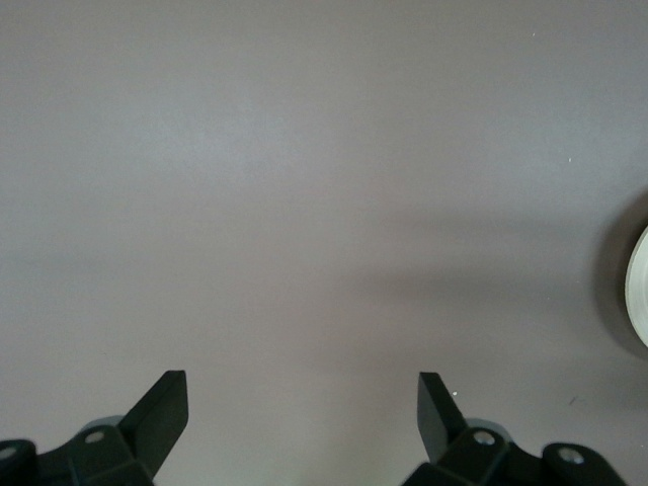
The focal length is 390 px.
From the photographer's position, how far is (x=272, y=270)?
60.6 centimetres

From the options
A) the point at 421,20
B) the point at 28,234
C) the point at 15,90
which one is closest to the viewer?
the point at 421,20

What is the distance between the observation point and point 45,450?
0.683 metres

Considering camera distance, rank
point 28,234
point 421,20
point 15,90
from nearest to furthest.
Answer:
1. point 421,20
2. point 15,90
3. point 28,234

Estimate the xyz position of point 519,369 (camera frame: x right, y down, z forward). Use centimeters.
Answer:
(30.6, 19.3, 61.9)

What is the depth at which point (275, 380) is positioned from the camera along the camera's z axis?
640 mm

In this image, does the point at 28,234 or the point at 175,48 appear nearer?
the point at 175,48

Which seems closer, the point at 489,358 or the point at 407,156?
the point at 407,156

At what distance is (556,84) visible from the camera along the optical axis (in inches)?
21.30

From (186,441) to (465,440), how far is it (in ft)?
2.255

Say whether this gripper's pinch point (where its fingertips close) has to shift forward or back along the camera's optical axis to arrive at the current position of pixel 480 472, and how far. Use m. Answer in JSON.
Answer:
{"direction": "back", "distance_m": 0.072}

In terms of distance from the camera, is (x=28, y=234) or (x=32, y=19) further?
(x=28, y=234)

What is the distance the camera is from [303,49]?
54.7 cm

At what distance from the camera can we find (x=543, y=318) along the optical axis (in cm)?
60.2

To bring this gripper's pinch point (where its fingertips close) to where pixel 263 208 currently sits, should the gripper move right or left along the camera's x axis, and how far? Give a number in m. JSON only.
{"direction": "left", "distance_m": 0.085}

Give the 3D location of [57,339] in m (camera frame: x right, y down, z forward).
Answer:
(-0.447, 0.153, 0.644)

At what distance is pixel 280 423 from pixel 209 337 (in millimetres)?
189

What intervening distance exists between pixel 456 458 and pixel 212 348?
589 mm

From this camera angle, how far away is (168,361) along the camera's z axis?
2.108 feet

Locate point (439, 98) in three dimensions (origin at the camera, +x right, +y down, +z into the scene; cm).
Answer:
(15.9, -21.0, 55.1)

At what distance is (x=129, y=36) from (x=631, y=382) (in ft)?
3.022

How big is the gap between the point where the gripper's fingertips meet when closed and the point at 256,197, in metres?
0.454

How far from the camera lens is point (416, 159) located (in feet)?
1.858

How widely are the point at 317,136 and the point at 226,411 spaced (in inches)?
18.53

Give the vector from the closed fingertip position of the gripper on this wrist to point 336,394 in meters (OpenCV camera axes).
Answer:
(0.026, 0.178, 0.475)

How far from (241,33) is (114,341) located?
0.517 metres

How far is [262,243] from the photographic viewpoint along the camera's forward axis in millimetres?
599
